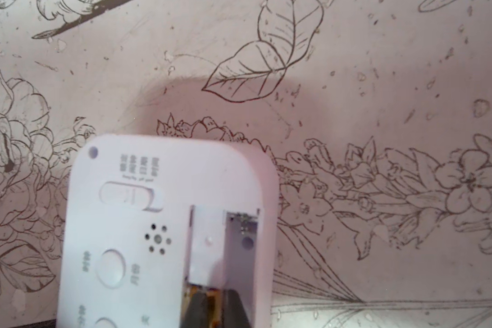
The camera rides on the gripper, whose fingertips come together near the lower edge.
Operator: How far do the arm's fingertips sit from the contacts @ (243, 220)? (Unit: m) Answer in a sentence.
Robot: The distance separating the contacts @ (243, 220) from the fingertips is 0.03 m.
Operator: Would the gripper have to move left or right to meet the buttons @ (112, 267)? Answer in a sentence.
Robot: In this image, the buttons @ (112, 267) sits on the gripper's left.
